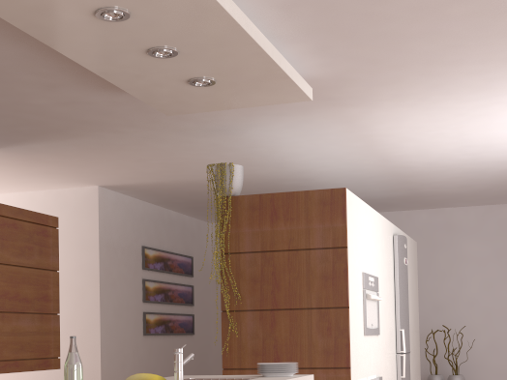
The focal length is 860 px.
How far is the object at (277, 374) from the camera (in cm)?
472.8
